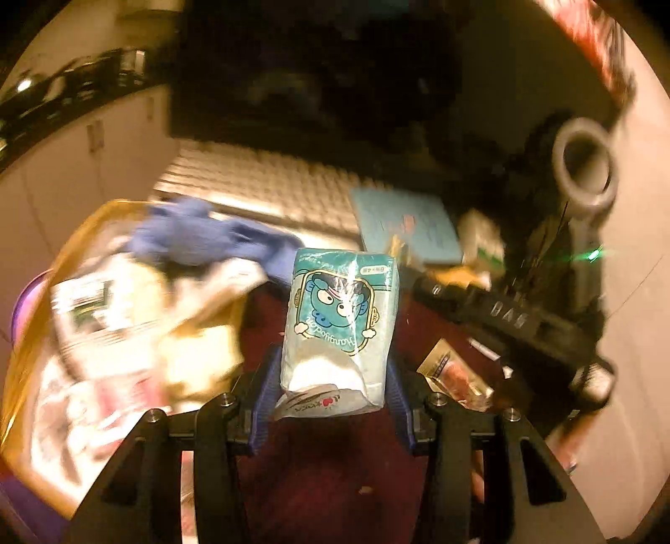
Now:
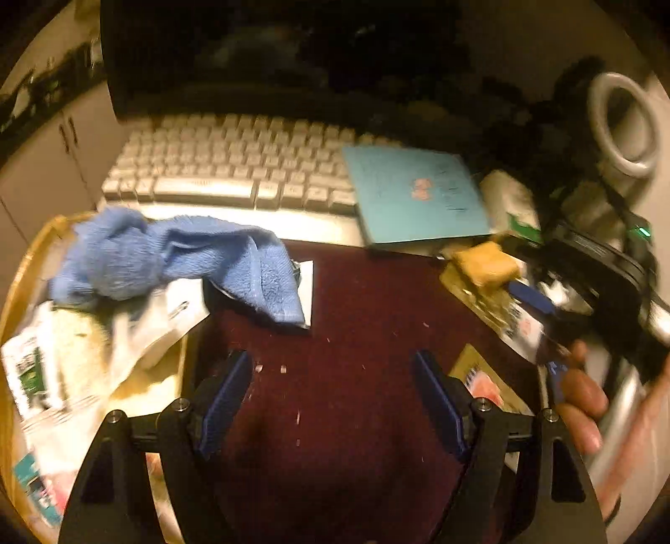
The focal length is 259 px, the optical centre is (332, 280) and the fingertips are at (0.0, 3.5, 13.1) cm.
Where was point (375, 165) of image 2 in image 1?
[375, 204]
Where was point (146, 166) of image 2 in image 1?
[197, 178]
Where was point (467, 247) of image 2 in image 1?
[444, 269]
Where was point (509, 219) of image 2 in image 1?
[478, 251]
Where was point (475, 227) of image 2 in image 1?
[450, 255]
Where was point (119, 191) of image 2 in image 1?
[175, 193]
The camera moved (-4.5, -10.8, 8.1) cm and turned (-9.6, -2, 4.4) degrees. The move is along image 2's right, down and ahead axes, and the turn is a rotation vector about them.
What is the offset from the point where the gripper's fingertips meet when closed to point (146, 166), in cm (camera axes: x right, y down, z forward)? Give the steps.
Same point in image 1: (197, 178)
Lens distortion: too large to triangulate
Depth by eye ≈ 19.5 cm
Right of the camera ≈ -19.0 cm
Down from the camera ≈ -11.7 cm
Offset = (right, down, depth) - fingertips = (-19.0, -11.7, 19.5) - (0.0, 3.5, 13.1) = (-19.0, -15.2, 6.4) cm
Between the fingers? no
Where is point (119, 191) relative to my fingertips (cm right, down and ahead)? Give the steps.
Same point in image 1: (175, 193)
Lens distortion: too large to triangulate
Depth by eye ≈ 17.9 cm
Right of the camera ≈ -21.1 cm
Down from the camera ≈ -8.8 cm
Offset = (right, down, depth) - fingertips = (-21.1, -8.8, 17.9) - (0.0, 3.5, 13.1) = (-21.1, -12.3, 4.8) cm
Between the fingers? no
